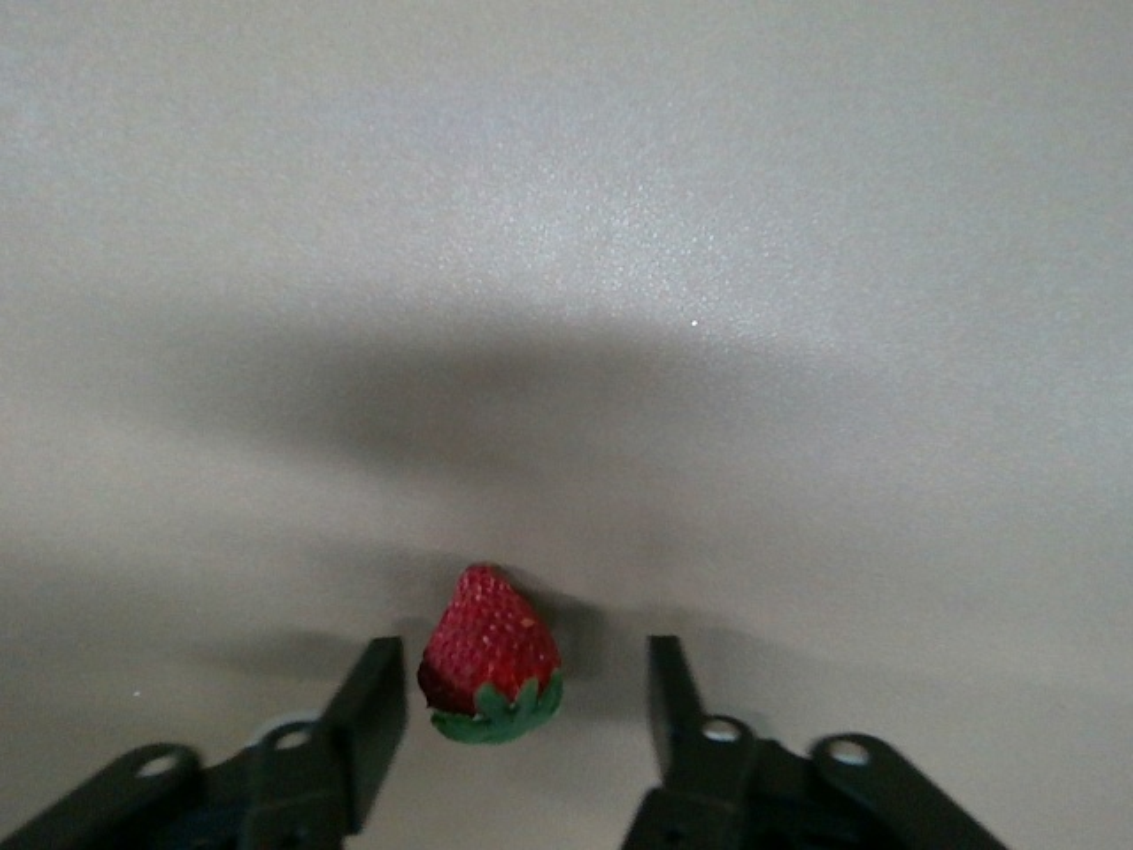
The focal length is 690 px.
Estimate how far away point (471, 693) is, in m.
0.141
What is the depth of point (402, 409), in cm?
15.7
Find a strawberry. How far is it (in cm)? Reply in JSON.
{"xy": [489, 677], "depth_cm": 14.1}
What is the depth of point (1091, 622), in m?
0.161
